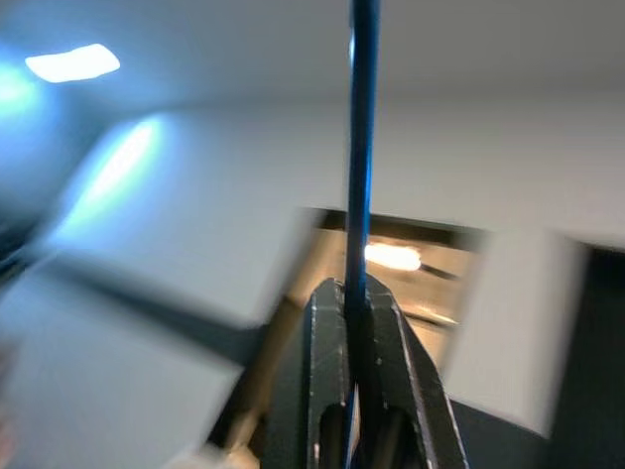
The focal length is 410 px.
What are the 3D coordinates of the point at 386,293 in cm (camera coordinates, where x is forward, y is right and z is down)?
(9.1, 1.7, 1.3)

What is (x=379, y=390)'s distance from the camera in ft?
0.229

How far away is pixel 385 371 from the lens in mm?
72

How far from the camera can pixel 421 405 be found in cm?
6.8

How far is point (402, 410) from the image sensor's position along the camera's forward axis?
2.65 inches

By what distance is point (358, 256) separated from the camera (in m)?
0.094

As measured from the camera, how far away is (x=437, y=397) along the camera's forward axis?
73 millimetres

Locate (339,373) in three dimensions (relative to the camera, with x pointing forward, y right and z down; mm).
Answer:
(73, 5, 25)

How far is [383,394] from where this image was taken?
0.069 metres

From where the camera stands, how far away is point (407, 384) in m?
0.071

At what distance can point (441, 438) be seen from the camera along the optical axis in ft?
0.213

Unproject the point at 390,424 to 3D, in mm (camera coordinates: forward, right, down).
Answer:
(67, 13, 32)
